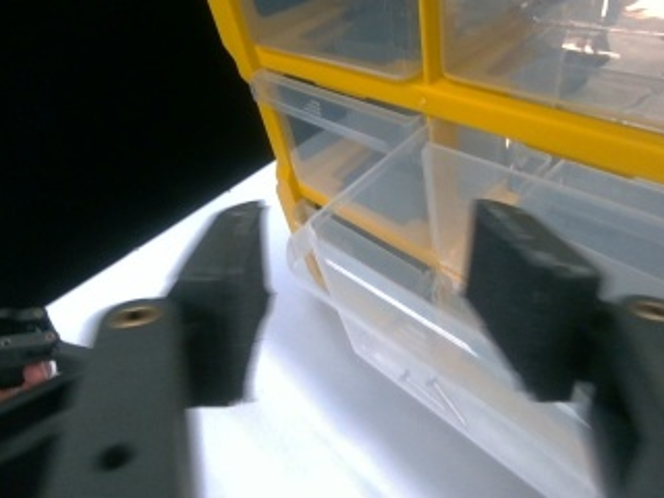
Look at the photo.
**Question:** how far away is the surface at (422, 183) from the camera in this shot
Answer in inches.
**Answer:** 8.1 in

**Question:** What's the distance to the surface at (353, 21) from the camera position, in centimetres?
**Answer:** 20.0 cm

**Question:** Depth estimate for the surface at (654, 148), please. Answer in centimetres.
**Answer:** 12.9 cm

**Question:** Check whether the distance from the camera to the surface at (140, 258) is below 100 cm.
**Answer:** yep

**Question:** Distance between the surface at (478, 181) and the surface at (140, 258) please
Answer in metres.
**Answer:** 0.407 m

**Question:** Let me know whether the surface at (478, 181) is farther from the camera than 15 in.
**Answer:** nope

